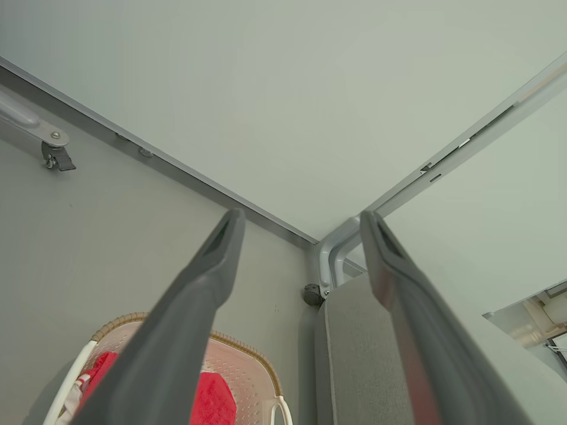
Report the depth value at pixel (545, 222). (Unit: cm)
93.6 centimetres
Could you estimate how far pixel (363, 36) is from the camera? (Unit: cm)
56.1 centimetres
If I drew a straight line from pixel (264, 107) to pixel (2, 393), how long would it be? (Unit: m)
0.648 metres
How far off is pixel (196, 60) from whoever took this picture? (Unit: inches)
23.0 inches
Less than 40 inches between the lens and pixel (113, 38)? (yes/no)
Yes
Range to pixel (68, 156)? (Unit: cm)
58.3 centimetres
